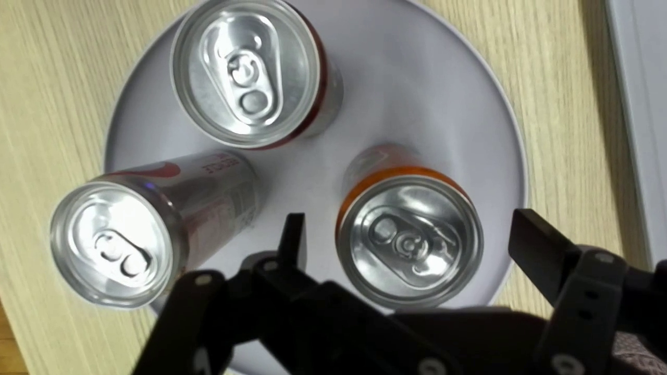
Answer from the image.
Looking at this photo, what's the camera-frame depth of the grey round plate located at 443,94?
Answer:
approximately 0.229 meters
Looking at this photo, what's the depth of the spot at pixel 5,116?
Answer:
approximately 0.259 meters
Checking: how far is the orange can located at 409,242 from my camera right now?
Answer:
approximately 0.142 meters
